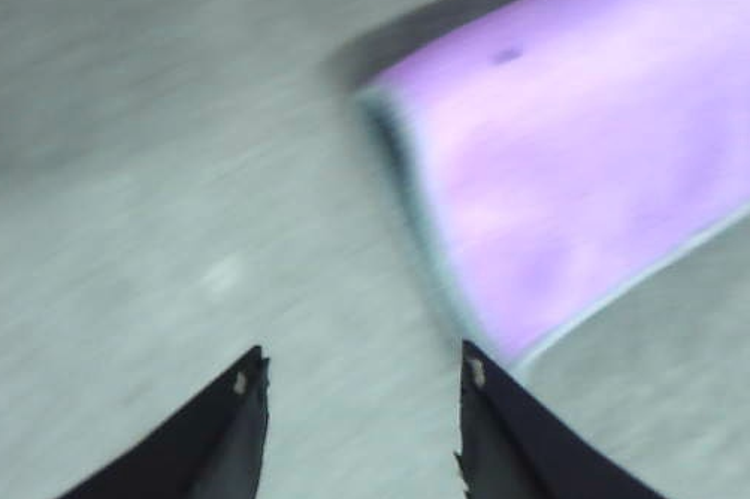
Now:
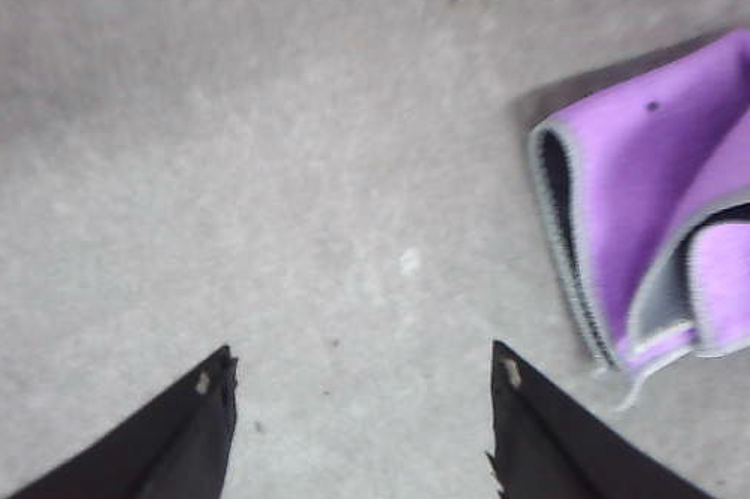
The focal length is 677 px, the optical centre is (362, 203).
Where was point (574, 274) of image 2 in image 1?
[431, 260]
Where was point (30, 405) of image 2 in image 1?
out of view
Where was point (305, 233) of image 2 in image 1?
[64, 269]
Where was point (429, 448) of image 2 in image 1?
[279, 495]
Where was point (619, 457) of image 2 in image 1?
on the gripper
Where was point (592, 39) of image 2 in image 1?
out of view
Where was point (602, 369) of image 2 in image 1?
hidden
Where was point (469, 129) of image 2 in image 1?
[277, 97]
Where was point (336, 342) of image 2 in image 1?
[135, 399]
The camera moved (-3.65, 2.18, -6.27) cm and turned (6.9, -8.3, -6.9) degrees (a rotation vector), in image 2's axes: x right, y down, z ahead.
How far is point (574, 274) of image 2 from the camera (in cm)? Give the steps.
In image 1: (431, 260)
Lens distortion: small
Without the rotation = (431, 260) rotated by (-6.9, 8.3, 6.9) degrees = (522, 360)
Parallax in y = 360 - 274 = 86 px
Pixels from centre = 360 - 203 = 157 px
Depth = (focal length * move down - pixels from centre * move ahead) / parallax = (677 * 2.18 - 157 * (-6.27)) / 86 = (1475.86 - (-984.39)) / 86 = 2460.25 / 86 = 28.6 cm
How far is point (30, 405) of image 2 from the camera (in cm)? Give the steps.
In image 1: out of view, so can't triangulate
Estimated depth: about 24.2 cm
